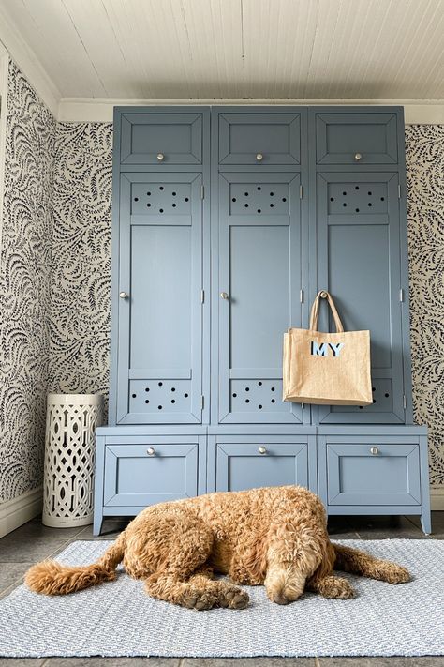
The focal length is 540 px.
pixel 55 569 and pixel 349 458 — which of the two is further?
pixel 349 458

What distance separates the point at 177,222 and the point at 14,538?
1.65 meters

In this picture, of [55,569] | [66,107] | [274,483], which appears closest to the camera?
[55,569]

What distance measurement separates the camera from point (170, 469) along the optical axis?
2516 millimetres

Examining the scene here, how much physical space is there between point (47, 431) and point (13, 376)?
33 centimetres

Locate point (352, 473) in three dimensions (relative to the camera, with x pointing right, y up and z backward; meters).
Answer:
(0.61, -0.65, -2.51)

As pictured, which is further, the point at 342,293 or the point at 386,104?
the point at 386,104

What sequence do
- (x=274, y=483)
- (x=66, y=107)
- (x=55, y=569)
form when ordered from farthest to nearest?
(x=66, y=107) → (x=274, y=483) → (x=55, y=569)

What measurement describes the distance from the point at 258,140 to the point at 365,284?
0.91 metres

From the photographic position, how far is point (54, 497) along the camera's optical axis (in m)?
2.62

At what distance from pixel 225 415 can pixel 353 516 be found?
92 cm

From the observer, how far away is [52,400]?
269 cm

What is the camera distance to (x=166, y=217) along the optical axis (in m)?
2.72

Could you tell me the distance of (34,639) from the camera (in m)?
1.34

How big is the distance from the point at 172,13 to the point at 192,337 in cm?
148

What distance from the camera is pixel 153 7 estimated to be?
2389mm

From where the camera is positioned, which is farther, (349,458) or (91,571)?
(349,458)

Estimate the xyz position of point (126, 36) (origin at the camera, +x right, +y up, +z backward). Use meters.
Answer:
(-0.46, 1.43, -2.60)

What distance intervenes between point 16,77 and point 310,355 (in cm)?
196

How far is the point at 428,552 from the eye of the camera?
83.7 inches

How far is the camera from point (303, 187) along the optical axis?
107 inches

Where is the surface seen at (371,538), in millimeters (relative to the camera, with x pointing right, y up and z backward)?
(669, -915, -2416)

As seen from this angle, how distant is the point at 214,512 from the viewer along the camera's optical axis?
173cm
